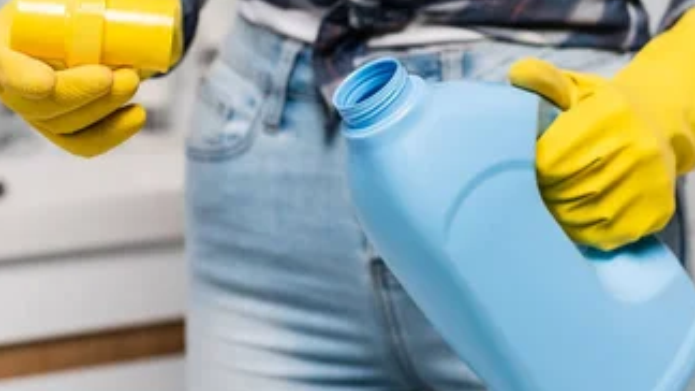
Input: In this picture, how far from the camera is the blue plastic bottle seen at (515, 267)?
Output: 1.59 meters.
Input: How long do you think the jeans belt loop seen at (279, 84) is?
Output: 0.07 meters.
